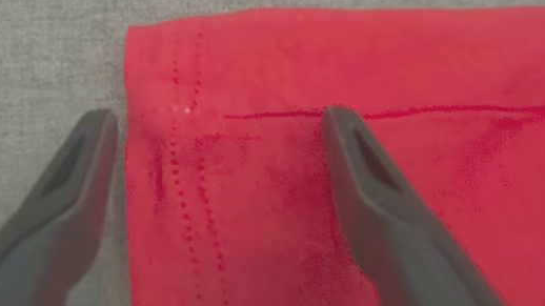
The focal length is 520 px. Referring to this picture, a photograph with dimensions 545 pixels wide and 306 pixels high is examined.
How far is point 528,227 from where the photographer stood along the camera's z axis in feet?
0.388

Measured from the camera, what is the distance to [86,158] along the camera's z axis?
0.285 ft

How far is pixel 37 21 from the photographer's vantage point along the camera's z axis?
120 millimetres

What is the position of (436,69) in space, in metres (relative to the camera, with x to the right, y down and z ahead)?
(0.039, -0.020, 0.126)

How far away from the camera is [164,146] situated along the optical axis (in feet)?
0.364

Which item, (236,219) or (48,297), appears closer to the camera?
(48,297)

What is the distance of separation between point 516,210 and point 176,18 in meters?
0.089

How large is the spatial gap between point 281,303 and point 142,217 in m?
0.033

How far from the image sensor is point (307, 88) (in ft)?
0.394

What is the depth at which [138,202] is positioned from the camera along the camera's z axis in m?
0.108

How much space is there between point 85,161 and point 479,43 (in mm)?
97

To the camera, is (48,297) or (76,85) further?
(76,85)

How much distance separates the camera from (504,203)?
11.9 cm

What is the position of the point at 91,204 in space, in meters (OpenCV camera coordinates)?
(-0.029, 0.008, 0.083)

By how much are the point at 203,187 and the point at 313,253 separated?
0.026 meters

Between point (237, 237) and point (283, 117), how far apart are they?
0.093 ft

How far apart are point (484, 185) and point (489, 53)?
0.033m

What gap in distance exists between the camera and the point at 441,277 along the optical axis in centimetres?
7.2

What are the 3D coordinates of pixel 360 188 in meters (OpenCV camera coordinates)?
(0.014, 0.006, 0.086)

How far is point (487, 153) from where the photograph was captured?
123 millimetres
